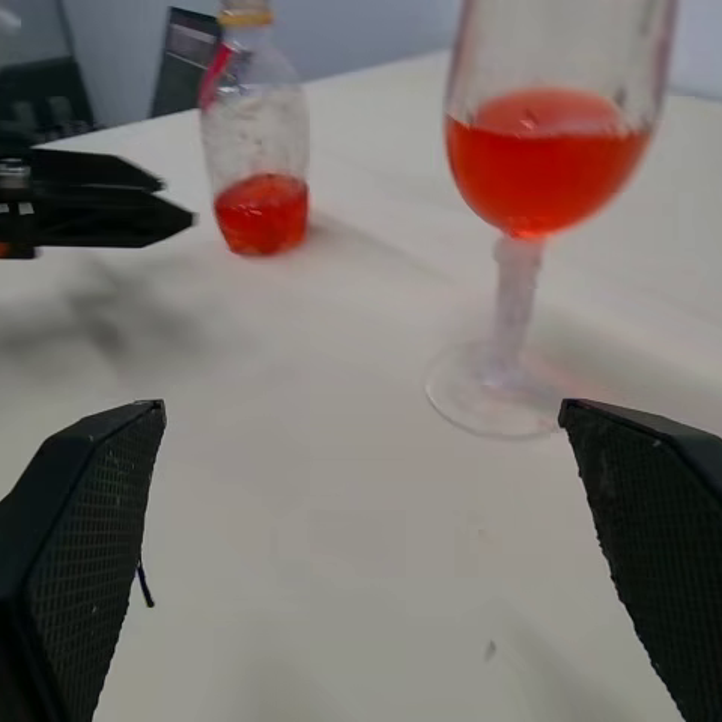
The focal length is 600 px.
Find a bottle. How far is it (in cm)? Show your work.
Position in the image: (254, 121)
Edges: (202, 127), (307, 127)
Span in the image = 307 − 202 = 105 px
Real span ≈ 6.8 cm
Distance from the camera = focal length × real span / span in the image = 600 × 6.8 / 105 = 38.9 cm
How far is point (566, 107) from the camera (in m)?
0.18
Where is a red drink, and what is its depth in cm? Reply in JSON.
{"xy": [542, 157], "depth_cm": 19.3}
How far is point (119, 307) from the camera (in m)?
0.39
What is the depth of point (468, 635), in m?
0.20
